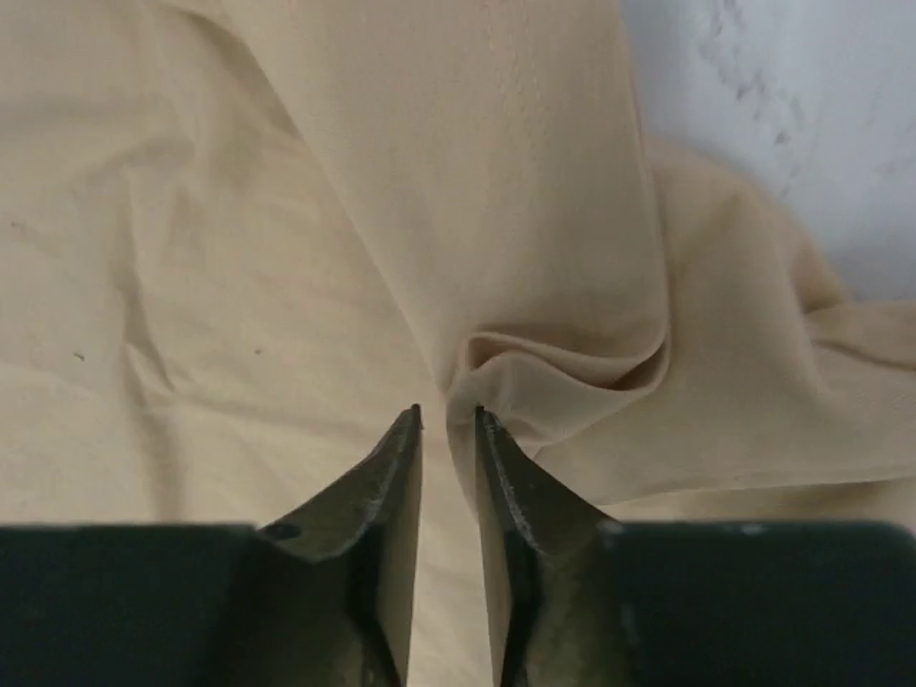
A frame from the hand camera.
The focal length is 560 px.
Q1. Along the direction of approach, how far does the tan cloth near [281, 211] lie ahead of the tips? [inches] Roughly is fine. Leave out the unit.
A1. 2

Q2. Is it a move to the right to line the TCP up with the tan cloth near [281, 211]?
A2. Nope

